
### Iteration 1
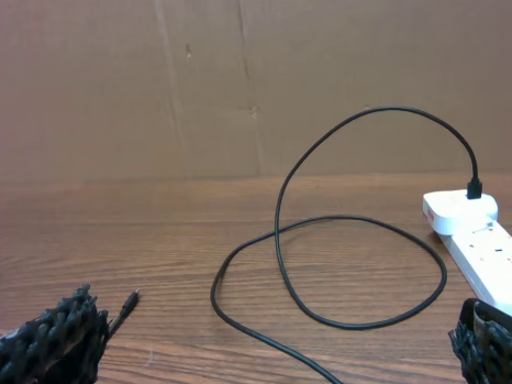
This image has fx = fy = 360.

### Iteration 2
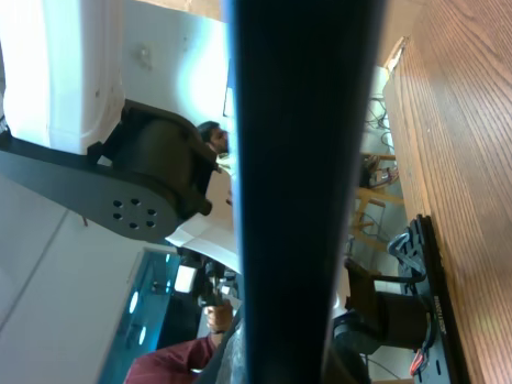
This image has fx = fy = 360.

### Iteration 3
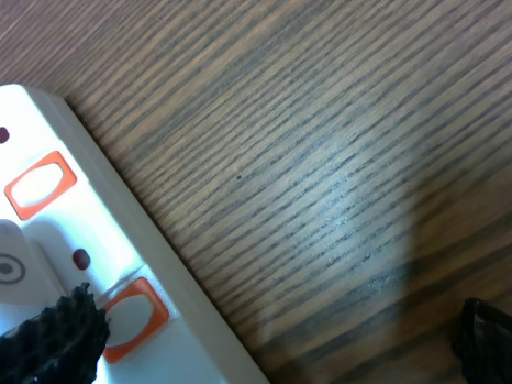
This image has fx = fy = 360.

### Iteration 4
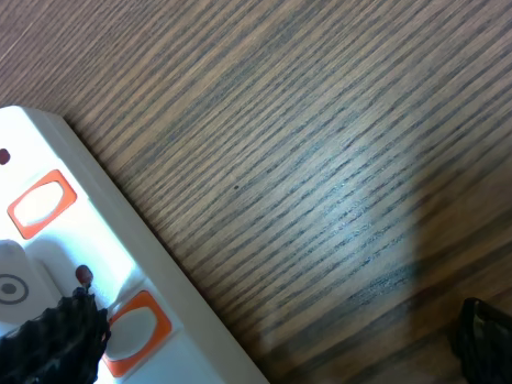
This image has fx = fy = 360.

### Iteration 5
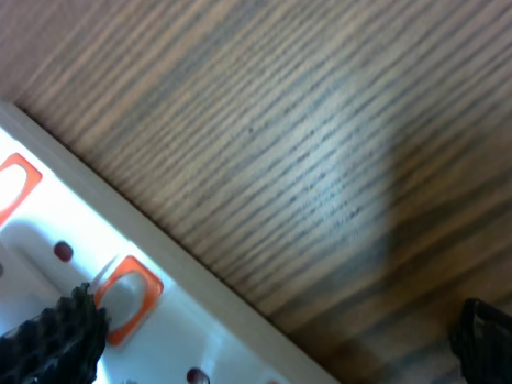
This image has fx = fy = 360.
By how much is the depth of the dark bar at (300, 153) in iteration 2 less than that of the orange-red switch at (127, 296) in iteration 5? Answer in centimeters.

5.6 centimeters

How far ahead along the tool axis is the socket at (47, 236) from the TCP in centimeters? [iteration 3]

2.4 centimeters

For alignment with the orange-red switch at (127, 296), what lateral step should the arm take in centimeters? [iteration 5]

Left: 4.5 centimeters

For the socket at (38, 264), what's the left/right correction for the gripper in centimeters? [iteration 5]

Left: 7.5 centimeters

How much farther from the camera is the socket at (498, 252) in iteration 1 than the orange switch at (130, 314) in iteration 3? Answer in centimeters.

24.7 centimeters

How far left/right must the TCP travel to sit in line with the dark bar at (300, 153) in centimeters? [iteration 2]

Right: 0.2 centimeters

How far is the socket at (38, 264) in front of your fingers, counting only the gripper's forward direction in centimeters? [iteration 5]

1.5 centimeters

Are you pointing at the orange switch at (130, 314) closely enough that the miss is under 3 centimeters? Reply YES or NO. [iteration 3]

NO

